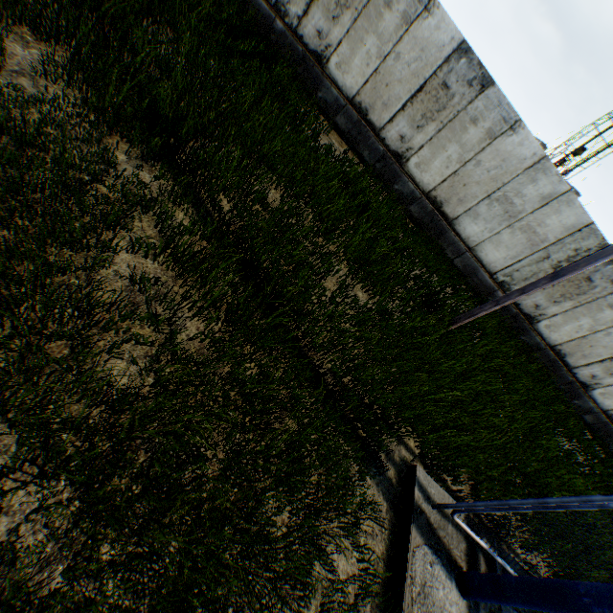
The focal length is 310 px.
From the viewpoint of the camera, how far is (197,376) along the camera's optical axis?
2979mm

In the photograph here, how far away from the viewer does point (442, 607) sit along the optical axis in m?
3.70

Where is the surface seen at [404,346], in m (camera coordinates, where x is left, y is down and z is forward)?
(-1.91, 0.77, 5.97)

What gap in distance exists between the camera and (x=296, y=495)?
315 centimetres

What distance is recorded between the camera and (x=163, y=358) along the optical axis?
3.14 m

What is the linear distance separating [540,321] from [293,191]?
10.2 metres

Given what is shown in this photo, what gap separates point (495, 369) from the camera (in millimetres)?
8781

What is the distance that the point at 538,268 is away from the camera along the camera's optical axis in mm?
9953

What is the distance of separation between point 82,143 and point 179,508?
417 cm

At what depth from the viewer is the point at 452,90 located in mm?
8312

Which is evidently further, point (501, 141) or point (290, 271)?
point (501, 141)

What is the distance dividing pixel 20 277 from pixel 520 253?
11.9 metres

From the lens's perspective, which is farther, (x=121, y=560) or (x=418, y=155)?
(x=418, y=155)

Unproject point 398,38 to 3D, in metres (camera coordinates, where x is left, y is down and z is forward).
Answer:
(-2.45, -7.10, 8.13)

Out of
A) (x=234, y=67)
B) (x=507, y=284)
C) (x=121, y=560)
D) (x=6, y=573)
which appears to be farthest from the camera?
(x=507, y=284)

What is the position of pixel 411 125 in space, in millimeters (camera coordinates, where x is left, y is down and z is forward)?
(-3109, -5352, 9086)

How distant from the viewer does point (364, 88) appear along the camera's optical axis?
355 inches

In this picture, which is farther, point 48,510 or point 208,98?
point 208,98

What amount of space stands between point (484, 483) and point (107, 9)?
9902 millimetres

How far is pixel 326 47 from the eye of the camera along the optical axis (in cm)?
880

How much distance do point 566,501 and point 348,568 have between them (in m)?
2.49

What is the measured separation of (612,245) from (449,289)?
4.58m

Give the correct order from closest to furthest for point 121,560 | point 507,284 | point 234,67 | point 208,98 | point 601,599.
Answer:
point 121,560 → point 601,599 → point 208,98 → point 234,67 → point 507,284
